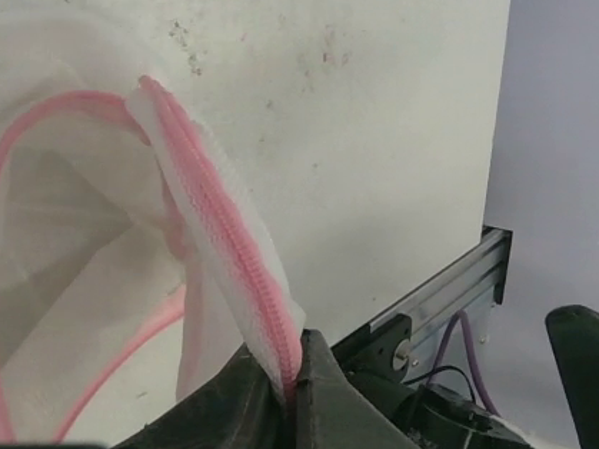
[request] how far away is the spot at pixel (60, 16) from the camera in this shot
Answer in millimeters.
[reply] It's 253 millimeters away.
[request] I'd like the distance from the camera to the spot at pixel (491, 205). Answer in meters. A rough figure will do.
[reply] Roughly 0.68 meters from the viewpoint.
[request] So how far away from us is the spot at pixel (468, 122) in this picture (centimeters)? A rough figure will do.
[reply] About 55 centimeters from the camera.
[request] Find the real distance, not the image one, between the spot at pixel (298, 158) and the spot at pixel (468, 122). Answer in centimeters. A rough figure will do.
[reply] About 23 centimeters.
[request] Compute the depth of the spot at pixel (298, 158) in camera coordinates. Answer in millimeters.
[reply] Estimated at 387 millimeters.
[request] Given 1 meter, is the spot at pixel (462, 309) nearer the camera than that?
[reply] yes
